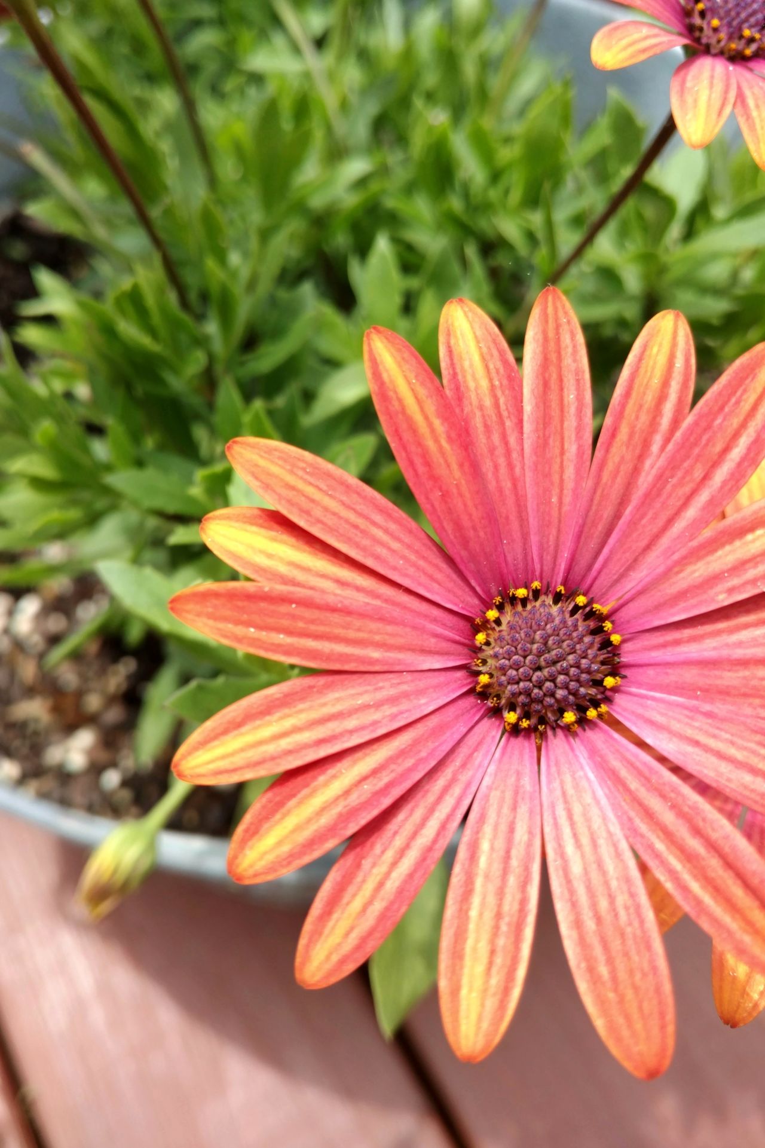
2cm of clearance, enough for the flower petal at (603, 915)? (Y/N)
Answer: Y
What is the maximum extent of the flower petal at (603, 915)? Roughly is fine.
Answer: 3cm
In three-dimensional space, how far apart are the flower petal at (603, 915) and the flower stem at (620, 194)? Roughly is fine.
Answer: 9cm
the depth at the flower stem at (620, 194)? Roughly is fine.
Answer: 14cm
